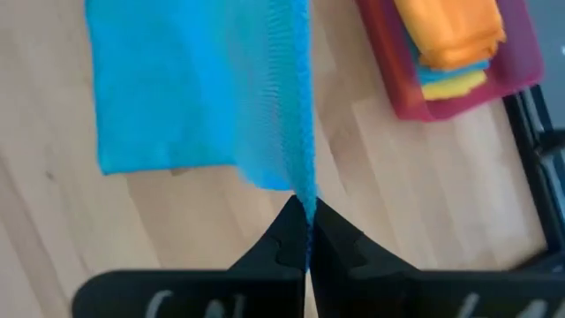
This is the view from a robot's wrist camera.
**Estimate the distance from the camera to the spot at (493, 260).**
0.427 m

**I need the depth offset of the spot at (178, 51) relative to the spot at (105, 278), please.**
0.273 m

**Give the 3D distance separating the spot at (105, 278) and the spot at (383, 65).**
0.391 m

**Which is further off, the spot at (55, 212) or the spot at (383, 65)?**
The spot at (383, 65)

